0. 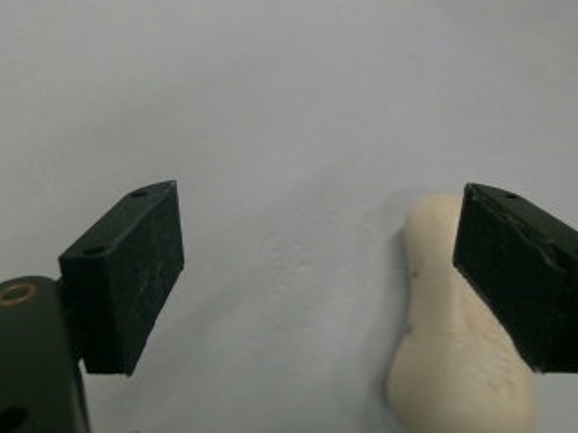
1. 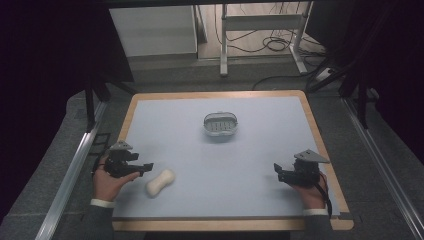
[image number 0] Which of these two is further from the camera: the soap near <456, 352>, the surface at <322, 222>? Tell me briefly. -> The surface at <322, 222> sits farther back.
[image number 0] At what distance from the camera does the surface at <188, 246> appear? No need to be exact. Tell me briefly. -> 159 millimetres or so.
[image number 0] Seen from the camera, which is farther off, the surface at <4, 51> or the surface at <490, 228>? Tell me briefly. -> The surface at <4, 51>, by depth.
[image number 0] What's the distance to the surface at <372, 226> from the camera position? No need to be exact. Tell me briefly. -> Estimated at 174 millimetres.
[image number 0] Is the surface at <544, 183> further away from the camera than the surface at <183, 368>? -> yes
